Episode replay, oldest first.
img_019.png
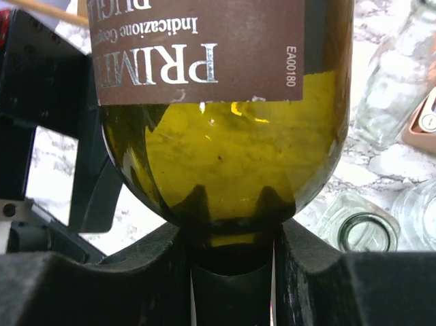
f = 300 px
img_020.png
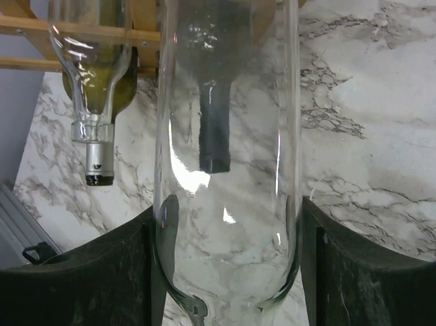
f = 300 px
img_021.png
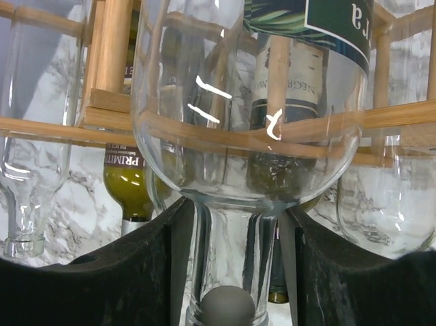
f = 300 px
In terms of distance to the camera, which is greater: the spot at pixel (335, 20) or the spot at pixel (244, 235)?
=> the spot at pixel (244, 235)
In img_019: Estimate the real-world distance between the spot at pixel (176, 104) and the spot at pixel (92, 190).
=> 10.4 cm
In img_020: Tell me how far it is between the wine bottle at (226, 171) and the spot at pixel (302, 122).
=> 19.6 cm
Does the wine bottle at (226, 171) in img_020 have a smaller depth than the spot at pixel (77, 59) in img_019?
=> yes
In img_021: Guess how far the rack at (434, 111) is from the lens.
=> 9.8 cm
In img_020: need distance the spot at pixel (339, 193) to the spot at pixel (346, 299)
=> 22.1 cm
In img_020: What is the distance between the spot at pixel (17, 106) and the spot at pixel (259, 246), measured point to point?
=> 64.7 cm
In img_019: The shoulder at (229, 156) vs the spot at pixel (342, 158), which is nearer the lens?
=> the shoulder at (229, 156)
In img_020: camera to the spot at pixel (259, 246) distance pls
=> 11.4 cm
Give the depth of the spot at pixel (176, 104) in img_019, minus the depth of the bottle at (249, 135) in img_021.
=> -3.8 cm
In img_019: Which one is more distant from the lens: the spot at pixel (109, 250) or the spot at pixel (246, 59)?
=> the spot at pixel (109, 250)
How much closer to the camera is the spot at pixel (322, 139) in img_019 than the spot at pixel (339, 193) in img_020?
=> 19.9 cm
